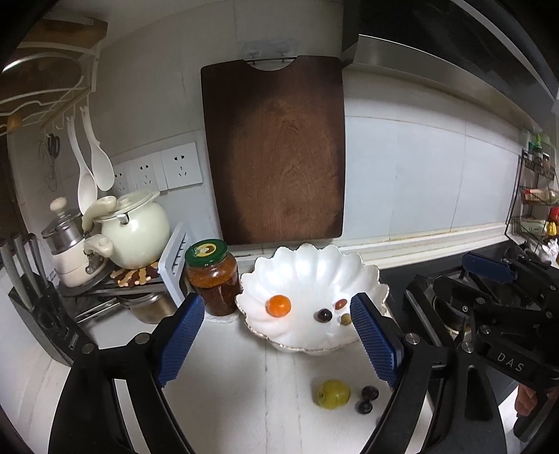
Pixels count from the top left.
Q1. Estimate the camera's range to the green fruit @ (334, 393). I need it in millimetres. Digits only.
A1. 225

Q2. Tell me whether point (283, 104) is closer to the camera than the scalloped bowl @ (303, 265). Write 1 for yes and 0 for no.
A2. 1

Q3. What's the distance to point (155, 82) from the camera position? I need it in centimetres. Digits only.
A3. 31.1

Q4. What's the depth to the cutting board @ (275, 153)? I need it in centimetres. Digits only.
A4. 38.7

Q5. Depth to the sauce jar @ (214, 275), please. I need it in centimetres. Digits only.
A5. 36.6

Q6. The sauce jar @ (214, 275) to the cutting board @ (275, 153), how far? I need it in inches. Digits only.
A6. 9.9

